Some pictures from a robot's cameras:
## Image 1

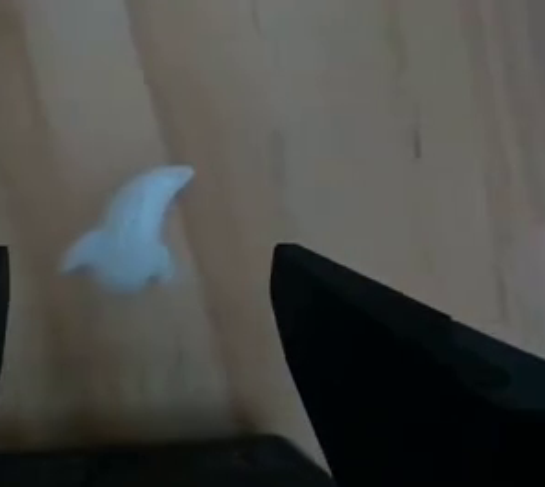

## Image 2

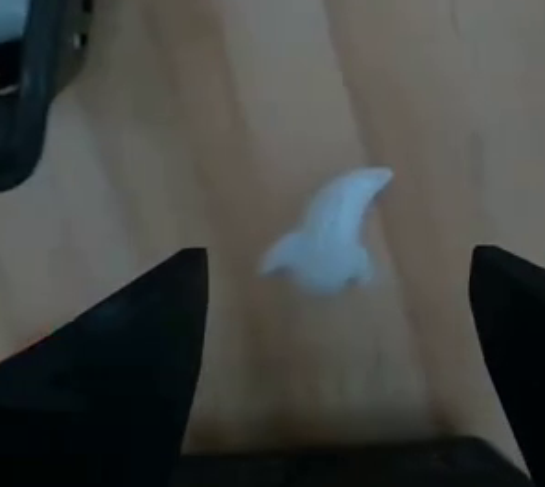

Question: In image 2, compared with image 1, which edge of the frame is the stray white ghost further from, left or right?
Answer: left

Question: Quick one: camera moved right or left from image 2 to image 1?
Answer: right

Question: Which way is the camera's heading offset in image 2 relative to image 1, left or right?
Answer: left

